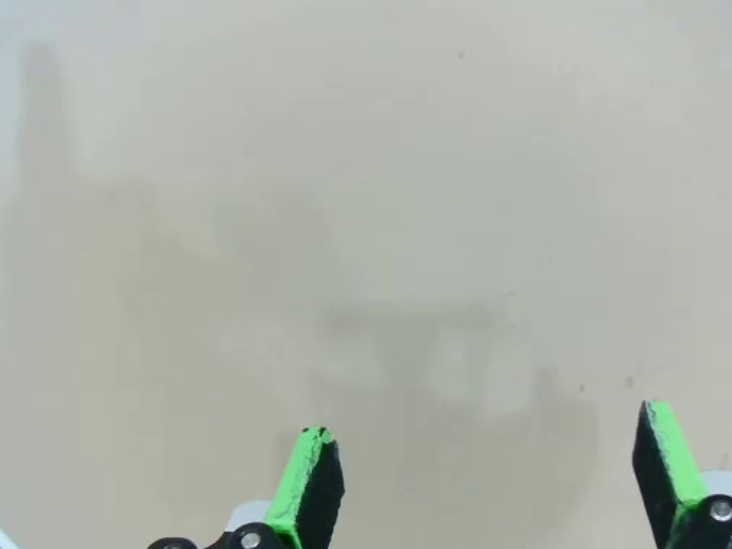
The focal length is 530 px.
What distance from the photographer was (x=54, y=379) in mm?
264

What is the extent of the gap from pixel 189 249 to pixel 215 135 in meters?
0.069

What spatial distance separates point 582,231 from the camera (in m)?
0.263

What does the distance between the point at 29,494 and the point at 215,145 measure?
0.771 ft

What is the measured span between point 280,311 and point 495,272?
11.1 cm

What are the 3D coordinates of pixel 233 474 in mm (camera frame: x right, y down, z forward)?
(-68, 100, 248)

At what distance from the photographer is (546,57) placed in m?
0.287

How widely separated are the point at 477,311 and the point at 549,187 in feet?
0.261

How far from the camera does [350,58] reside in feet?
0.967

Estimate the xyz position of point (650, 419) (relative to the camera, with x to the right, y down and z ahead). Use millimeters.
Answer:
(68, 34, 110)

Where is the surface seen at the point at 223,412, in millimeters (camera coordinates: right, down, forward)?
(-73, 69, 255)

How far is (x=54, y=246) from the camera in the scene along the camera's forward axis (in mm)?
282

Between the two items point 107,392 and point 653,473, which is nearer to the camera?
point 653,473

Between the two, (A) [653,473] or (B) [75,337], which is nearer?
(A) [653,473]

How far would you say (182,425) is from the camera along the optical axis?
0.255 metres

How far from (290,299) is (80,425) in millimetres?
141

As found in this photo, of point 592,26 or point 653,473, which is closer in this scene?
point 653,473

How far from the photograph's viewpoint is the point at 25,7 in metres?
0.335

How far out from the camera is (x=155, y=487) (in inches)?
9.75

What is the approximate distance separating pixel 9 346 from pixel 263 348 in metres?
0.167

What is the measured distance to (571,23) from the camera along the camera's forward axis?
29.2 cm
